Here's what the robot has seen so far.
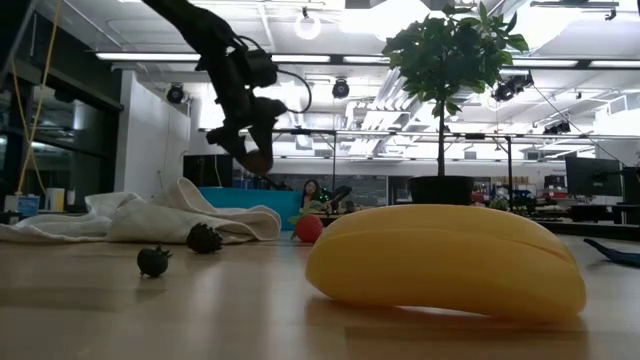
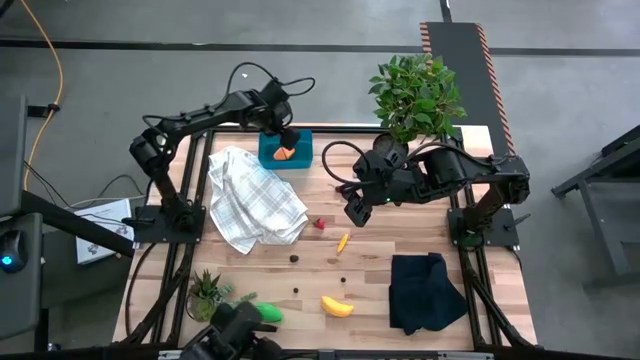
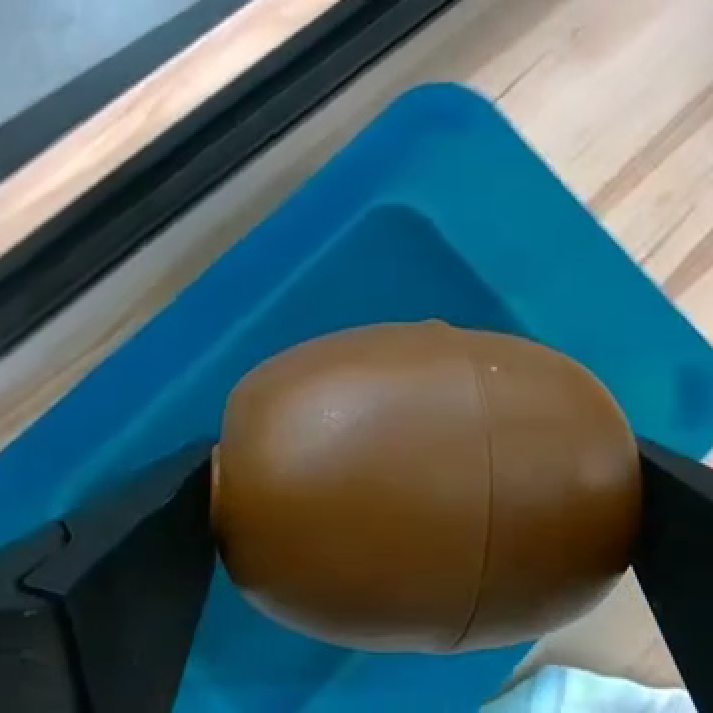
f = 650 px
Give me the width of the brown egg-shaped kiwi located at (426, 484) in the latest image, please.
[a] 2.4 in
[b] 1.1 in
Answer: a
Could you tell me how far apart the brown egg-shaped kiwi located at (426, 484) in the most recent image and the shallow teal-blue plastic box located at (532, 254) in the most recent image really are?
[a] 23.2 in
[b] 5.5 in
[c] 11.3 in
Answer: b
